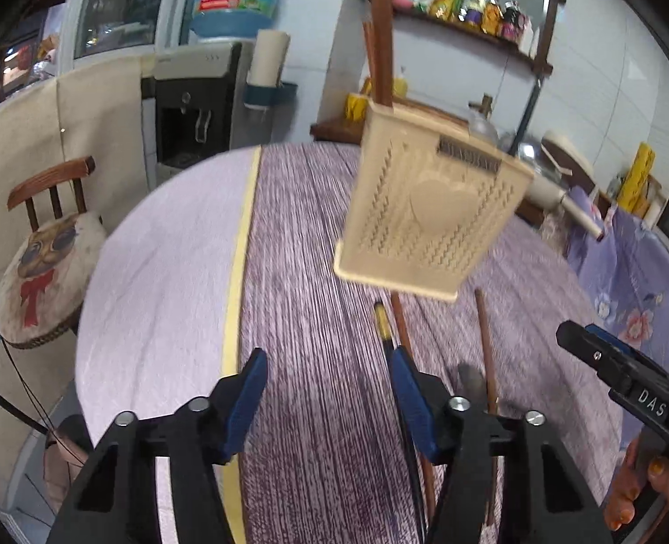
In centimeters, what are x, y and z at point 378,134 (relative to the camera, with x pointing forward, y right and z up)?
(16.0, 2.9, 9.0)

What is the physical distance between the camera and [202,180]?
344mm

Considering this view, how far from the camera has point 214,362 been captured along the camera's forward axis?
16.4cm

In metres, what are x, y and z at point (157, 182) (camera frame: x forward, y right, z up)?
(0.774, -0.625, 0.325)

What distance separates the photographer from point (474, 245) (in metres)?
0.212

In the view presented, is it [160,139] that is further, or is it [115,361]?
[160,139]

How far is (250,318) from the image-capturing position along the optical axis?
198mm

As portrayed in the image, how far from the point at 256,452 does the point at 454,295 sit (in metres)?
0.229

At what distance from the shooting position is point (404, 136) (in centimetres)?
15.8

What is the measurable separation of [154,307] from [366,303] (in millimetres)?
181

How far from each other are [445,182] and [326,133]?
0.684m

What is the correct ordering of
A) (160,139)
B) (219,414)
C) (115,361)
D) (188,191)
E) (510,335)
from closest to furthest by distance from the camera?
(219,414), (115,361), (510,335), (188,191), (160,139)

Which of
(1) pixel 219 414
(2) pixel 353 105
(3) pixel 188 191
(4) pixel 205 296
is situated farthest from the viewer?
(2) pixel 353 105

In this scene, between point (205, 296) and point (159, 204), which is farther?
point (159, 204)

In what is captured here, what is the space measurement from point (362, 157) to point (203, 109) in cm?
66.5

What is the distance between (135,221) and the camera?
251 millimetres

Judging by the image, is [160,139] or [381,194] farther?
[160,139]

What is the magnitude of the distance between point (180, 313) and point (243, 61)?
0.679 meters

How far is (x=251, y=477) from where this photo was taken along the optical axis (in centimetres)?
11.5

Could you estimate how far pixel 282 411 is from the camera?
151 millimetres

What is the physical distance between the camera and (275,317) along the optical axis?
0.670 ft

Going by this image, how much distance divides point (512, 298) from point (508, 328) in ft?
0.200

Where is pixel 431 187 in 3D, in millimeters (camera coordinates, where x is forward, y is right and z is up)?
(181, 70, 62)
